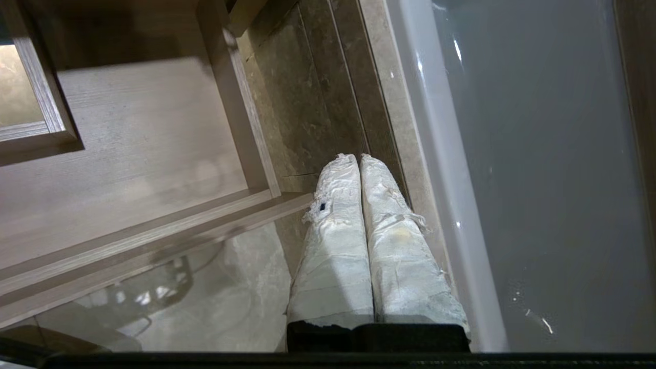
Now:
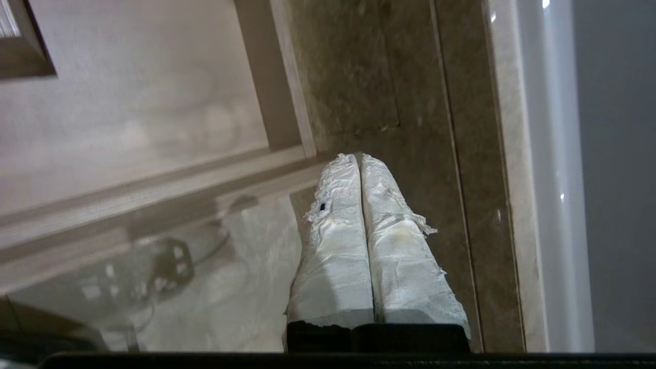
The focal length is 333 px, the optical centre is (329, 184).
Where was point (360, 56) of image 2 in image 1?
[313, 116]
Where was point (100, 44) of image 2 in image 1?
[115, 123]
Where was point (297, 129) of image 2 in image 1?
[265, 177]
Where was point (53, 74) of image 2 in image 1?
[82, 147]
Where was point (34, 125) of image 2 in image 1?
[68, 186]
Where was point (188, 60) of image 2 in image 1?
[181, 128]
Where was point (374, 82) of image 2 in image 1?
[324, 136]
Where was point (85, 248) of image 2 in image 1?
[109, 273]
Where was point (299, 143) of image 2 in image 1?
[267, 187]
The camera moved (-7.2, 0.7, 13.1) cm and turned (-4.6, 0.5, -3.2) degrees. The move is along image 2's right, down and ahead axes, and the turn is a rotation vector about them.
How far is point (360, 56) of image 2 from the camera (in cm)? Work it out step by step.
Same point in image 1: (313, 116)
Lens distortion: small
With the camera's turn undone = (313, 116) rotated by (4.6, -0.5, 3.2) degrees = (314, 87)
Shift in x = 314 - 360 = -46 px
Pixels from centre = 314 - 329 = -15 px
Depth = (focal length * move right - pixels from centre * move ahead) / shift = (333 * (-7.2) - (-15) * 13.1) / (-46) = (-2397.6 - (-196.5)) / (-46) = -2201.1 / (-46) = 47.9 cm
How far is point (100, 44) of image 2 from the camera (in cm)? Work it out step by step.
Same point in image 1: (115, 123)
Lens distortion: small
With the camera's turn undone = (115, 123) rotated by (4.6, -0.5, 3.2) degrees = (111, 82)
Shift in y = 82 - 44 = 38 px
Pixels from centre = 82 - 184 = -102 px
Depth = (focal length * move down - pixels from centre * move ahead) / shift = (333 * 0.7 - (-102) * 13.1) / 38 = (233.1 - (-1336.2)) / 38 = 1569.3 / 38 = 41.3 cm
